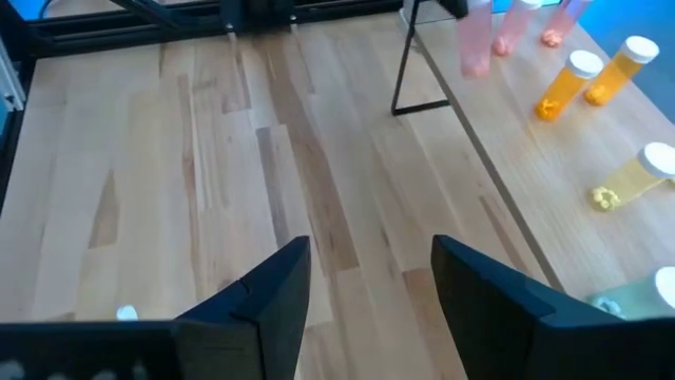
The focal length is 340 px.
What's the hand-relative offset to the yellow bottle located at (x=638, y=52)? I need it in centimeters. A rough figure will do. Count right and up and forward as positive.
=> +24, +6, +22
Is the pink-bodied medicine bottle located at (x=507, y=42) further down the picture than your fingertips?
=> no
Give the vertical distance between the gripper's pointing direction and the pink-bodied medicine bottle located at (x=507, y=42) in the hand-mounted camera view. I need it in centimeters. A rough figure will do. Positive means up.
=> +8
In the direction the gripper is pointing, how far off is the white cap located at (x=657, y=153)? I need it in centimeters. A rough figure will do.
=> 13
